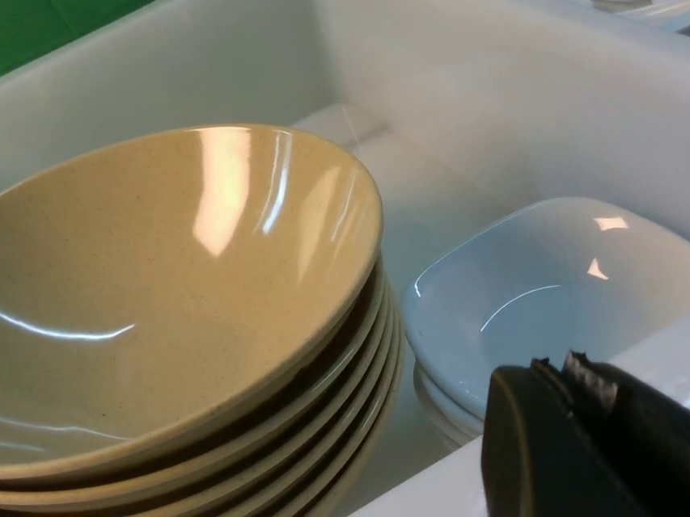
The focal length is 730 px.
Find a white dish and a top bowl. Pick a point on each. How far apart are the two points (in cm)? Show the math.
White dish: at (554, 283), depth ≈ 35.2 cm
Top bowl: at (118, 283), depth ≈ 38.1 cm
Gap across the image ≈ 21.6 cm
Depth gap = 38.1 − 35.2 = 2.9 cm
Total distance = √(gap across the image² + depth gap²) = √(21.6² + 2.9²) = 21.8 cm
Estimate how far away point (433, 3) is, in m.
0.465
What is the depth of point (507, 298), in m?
0.350
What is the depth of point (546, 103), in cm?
40.8
